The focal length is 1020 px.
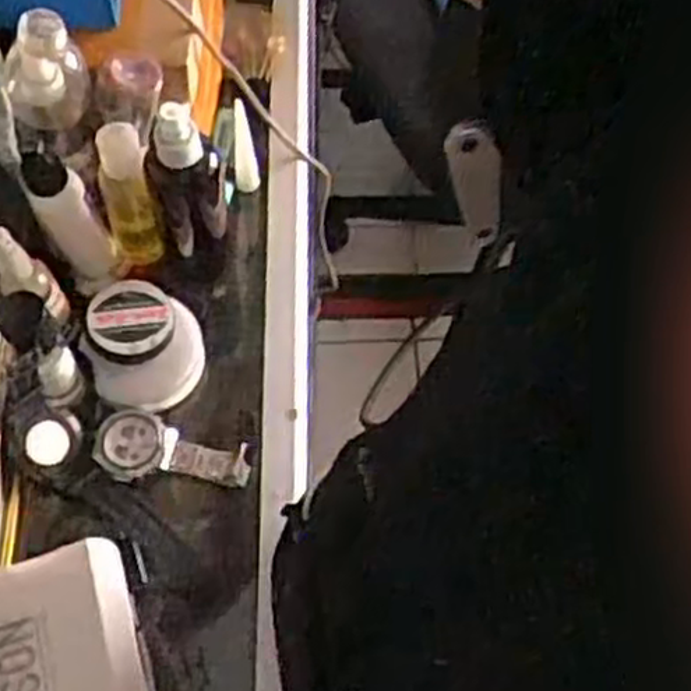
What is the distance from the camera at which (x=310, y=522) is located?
58.5 cm

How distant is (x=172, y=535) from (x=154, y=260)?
0.660ft

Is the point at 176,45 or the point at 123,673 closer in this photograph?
the point at 123,673

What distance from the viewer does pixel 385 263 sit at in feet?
5.670

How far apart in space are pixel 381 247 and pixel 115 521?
110.4 cm

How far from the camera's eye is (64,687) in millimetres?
483

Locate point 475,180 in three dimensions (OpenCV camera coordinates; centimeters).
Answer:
(15.0, -19.1, 117.8)

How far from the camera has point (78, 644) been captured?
0.493 m

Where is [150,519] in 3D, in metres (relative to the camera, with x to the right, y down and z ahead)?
(-0.129, 0.114, 0.675)

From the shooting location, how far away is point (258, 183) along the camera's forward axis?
2.514 feet

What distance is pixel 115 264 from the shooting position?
74.2 cm

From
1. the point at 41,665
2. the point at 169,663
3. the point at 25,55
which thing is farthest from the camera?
the point at 169,663

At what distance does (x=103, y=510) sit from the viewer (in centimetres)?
67.1

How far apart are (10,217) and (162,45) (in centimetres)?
15.6

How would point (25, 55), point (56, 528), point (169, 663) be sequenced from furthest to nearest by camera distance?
point (169, 663) > point (56, 528) > point (25, 55)

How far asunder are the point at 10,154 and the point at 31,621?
30.9 centimetres

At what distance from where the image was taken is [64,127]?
2.140 ft

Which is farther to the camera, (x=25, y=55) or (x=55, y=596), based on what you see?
(x=25, y=55)

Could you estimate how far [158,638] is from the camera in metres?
0.745

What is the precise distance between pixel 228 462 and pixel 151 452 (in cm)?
5.1

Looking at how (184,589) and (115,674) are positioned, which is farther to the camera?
(184,589)

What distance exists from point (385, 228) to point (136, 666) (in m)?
1.258

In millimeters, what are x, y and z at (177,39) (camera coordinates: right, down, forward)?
(-115, -210, 685)
